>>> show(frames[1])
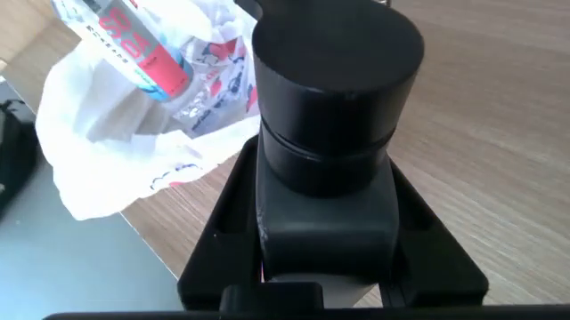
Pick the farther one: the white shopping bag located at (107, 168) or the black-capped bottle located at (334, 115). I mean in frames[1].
The white shopping bag.

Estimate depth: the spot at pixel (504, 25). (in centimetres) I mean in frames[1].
Roughly 28.8 centimeters.

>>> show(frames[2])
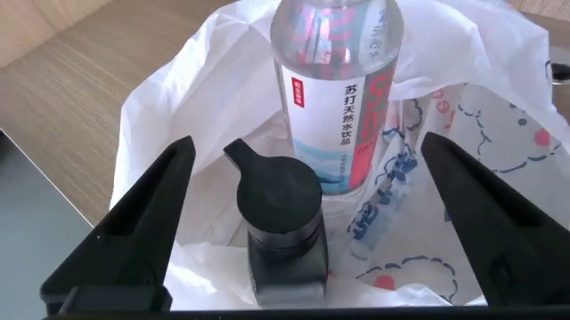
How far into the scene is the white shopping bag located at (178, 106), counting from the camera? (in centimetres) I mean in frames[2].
Its depth is about 24.7 centimeters.

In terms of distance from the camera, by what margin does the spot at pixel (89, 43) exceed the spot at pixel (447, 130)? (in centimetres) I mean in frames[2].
I'd say 21.8 centimeters.

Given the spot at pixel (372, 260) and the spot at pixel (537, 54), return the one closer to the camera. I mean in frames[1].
The spot at pixel (372, 260) is in front.

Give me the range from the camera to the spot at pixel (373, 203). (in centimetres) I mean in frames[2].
About 22.6 centimeters from the camera.

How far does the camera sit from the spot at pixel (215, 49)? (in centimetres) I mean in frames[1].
It's 37.8 centimeters away.

